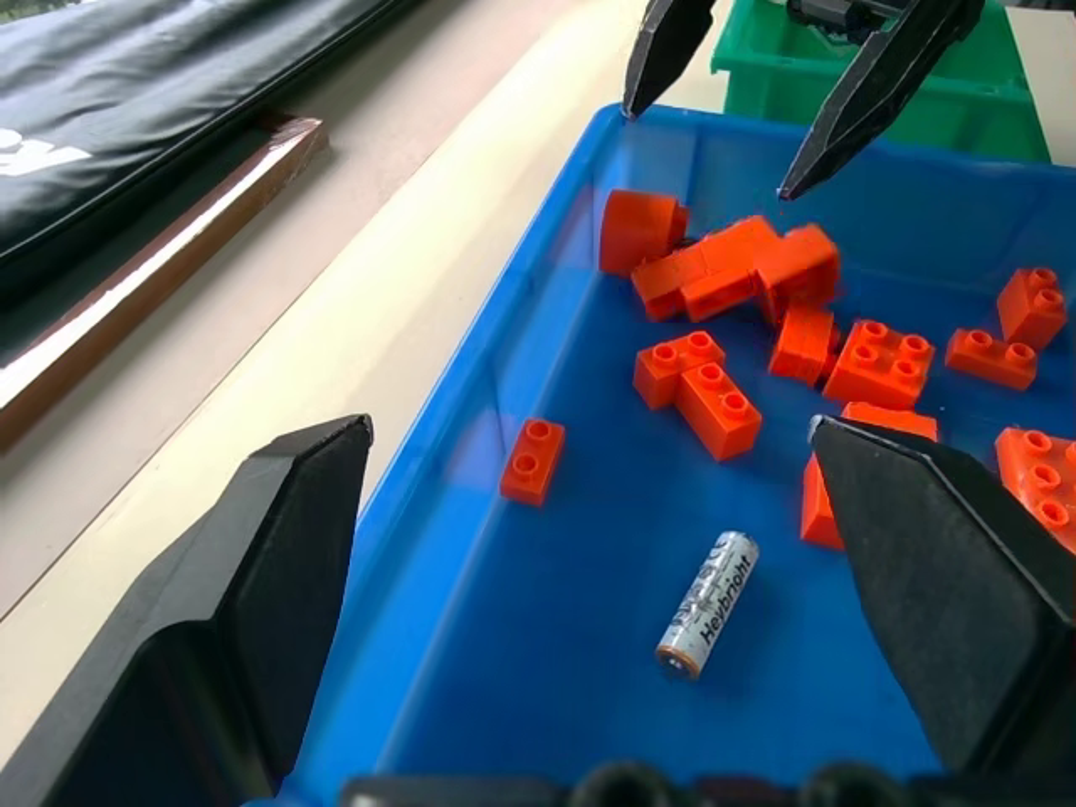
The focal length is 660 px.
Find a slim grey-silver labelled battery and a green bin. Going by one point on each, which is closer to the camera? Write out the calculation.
Slim grey-silver labelled battery: at (693, 631), depth ≈ 19.2 cm
Green bin: at (972, 108), depth ≈ 28.3 cm
Compare the depths: 19.2 < 28.3
Closer: slim grey-silver labelled battery
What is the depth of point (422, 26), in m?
0.496
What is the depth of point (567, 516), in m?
0.228
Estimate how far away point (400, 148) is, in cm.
38.5
